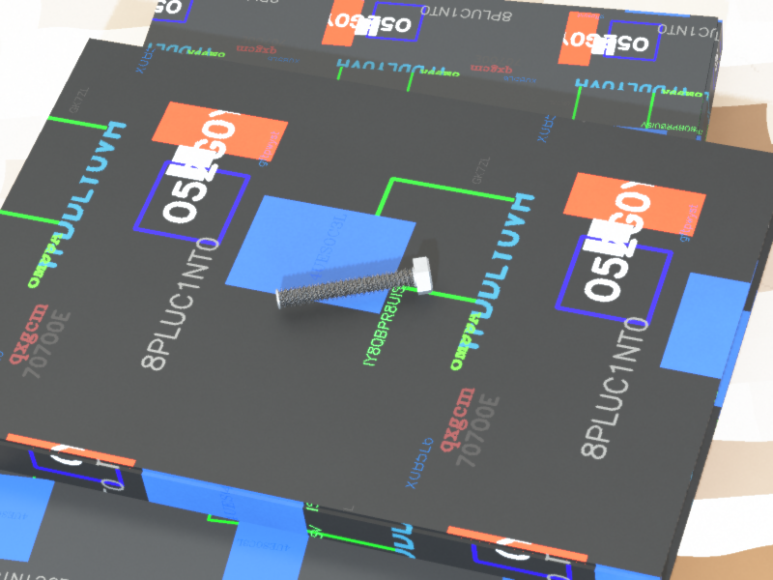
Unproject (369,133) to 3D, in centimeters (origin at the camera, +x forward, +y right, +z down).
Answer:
(69.6, -0.4, -3.8)

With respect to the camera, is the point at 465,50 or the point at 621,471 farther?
the point at 465,50

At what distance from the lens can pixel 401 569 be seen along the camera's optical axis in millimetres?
629

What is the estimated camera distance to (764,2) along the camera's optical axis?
743mm

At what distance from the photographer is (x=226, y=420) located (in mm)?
645

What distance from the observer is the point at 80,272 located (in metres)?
0.68

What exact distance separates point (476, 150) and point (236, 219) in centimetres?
6.0

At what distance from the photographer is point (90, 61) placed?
72.1 cm

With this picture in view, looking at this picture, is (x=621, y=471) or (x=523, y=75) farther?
(x=523, y=75)

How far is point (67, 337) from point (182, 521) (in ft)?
0.18

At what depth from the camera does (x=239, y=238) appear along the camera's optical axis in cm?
67.9

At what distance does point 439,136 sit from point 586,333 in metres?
0.07

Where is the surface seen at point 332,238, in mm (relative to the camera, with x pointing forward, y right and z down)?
(676, -13, -12)

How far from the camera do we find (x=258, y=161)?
69.4 cm

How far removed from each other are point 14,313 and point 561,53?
0.15 metres

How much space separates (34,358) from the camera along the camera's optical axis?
2.173ft

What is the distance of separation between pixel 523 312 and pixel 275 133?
0.08m

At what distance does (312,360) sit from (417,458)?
0.04 m

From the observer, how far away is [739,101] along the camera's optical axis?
0.72 m

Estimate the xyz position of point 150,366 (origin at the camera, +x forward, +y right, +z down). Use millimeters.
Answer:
(657, -54, 18)
